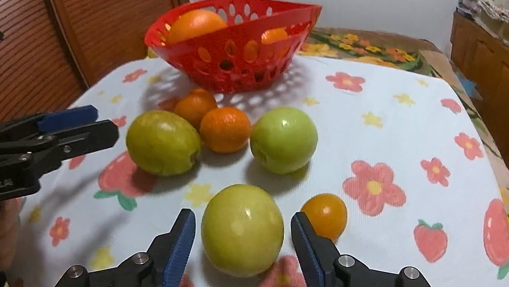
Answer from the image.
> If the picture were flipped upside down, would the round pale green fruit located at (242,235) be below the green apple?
no
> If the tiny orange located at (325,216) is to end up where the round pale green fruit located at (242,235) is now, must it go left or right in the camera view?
left
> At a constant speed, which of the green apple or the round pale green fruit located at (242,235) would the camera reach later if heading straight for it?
the green apple
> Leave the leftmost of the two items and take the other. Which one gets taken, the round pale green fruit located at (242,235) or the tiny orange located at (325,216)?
the tiny orange
